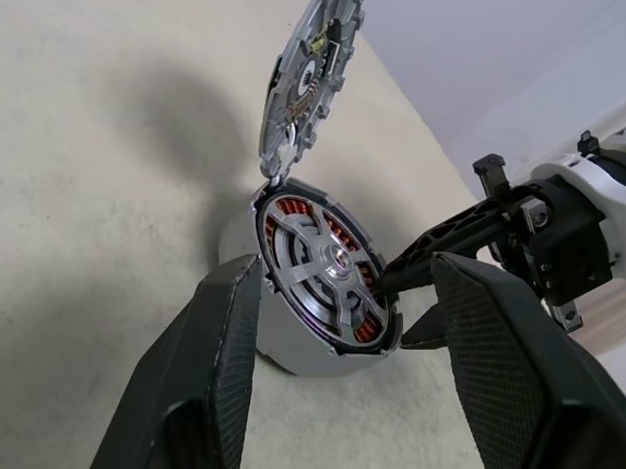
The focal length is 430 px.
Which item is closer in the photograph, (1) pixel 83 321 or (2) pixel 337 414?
(1) pixel 83 321

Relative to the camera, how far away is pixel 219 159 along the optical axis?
0.23 metres

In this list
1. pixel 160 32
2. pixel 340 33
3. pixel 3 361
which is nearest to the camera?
pixel 3 361

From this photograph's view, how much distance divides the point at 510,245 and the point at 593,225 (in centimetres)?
3.3

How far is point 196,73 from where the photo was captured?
0.26m

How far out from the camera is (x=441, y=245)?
20.7 cm

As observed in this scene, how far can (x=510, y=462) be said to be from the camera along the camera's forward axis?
0.07 meters

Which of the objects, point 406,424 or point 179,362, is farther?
point 406,424

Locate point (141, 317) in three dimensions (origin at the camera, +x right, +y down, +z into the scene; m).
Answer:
(-0.060, 0.029, 0.149)

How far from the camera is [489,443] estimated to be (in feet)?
0.25

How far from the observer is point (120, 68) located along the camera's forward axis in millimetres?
213

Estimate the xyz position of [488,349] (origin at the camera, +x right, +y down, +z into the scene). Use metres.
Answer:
(0.030, 0.020, 0.075)

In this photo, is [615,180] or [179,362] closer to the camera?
[179,362]

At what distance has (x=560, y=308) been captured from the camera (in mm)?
193

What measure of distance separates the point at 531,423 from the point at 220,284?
0.182ft

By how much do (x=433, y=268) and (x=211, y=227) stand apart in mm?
118

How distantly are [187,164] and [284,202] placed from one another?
0.06 m

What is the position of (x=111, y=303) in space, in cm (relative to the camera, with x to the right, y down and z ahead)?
(-6.8, 2.3, 14.4)

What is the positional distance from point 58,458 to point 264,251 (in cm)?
9.1

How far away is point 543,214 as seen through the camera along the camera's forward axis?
188 mm

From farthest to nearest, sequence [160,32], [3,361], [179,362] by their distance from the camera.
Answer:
1. [160,32]
2. [3,361]
3. [179,362]

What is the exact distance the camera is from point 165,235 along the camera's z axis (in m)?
0.18

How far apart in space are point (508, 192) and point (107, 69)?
202 mm
